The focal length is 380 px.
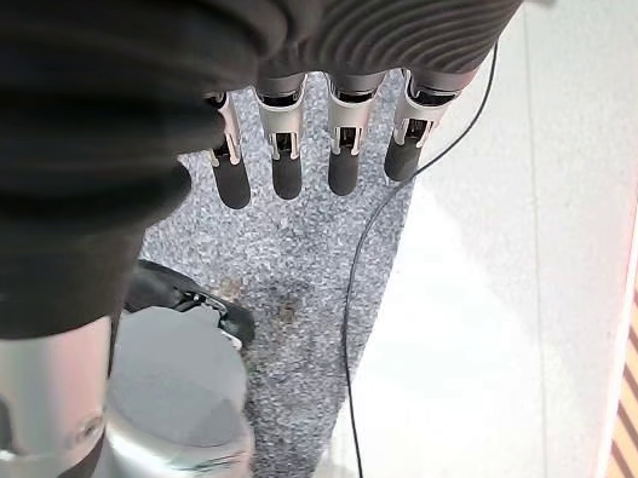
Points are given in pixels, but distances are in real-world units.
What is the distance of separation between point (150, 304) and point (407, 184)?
0.40 m

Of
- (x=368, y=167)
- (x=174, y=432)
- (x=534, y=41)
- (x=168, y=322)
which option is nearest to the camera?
(x=174, y=432)

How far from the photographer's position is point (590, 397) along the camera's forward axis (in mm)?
608

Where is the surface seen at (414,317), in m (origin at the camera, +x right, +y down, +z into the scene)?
(0.142, 0.118, 0.565)

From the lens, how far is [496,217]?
2.060ft

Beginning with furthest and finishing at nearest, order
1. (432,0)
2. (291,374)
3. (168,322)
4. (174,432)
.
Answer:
(291,374) → (168,322) → (174,432) → (432,0)

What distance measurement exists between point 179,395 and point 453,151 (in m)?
0.57

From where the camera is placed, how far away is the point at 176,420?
0.17 m

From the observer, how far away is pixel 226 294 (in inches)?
20.08

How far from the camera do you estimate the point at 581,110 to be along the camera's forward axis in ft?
2.34

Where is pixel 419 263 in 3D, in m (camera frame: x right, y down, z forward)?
(0.152, 0.038, 0.582)

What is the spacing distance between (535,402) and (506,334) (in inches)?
4.48

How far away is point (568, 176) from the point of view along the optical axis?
0.68 m

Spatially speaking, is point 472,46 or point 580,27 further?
point 580,27

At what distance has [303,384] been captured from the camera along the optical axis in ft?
1.69

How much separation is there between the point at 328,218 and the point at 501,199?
0.958 feet

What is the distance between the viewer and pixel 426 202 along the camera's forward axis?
0.60 metres

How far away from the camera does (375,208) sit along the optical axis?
578mm

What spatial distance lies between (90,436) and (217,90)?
69mm

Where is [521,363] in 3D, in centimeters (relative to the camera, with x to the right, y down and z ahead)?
(31.4, 19.5, 59.1)

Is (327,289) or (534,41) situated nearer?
(327,289)
